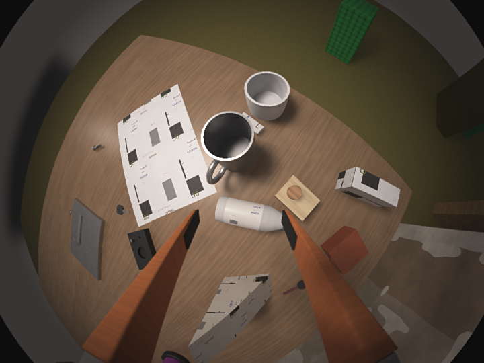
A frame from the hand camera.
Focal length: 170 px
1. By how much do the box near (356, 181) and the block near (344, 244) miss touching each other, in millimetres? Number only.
61
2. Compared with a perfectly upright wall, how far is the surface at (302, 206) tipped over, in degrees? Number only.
90
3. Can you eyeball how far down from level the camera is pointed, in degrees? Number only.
81
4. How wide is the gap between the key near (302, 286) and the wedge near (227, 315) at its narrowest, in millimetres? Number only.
22
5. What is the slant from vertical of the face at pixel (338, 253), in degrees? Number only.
90
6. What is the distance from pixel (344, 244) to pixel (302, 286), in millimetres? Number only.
123
